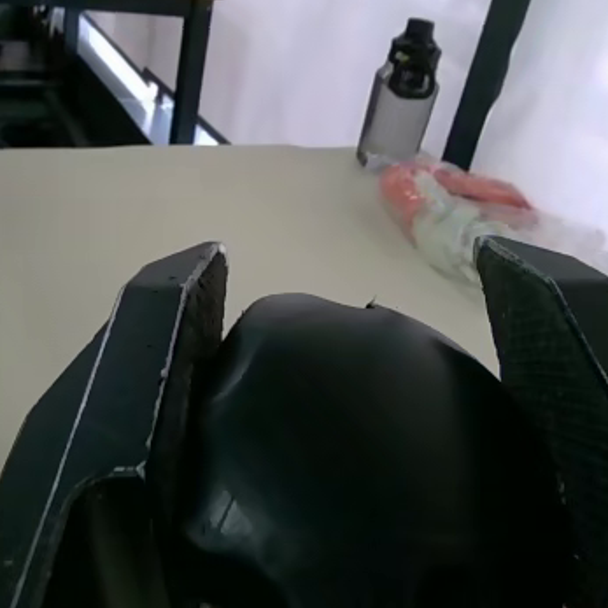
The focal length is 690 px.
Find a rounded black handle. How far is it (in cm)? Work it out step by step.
Location: (363, 435)
Edges: (184, 469), (547, 469)
Apparent size = 547 - 184 = 363 px
True size: about 3.8 cm
Depth = focal length * true size / apparent size = 690 * 3.8 / 363 = 7.2 cm
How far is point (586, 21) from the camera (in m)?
0.918
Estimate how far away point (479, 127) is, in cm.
106.4
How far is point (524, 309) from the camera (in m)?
0.081
